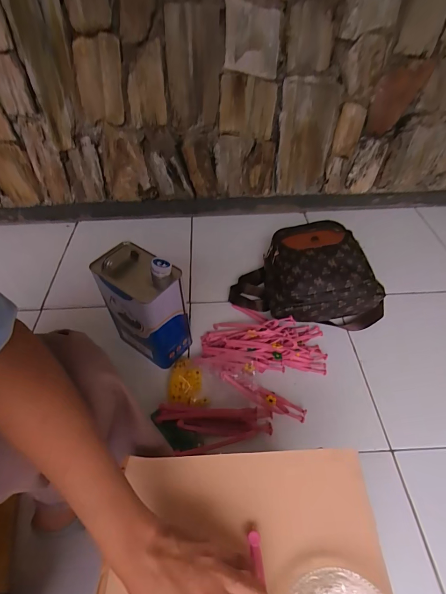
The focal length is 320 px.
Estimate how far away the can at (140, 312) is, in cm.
67.9
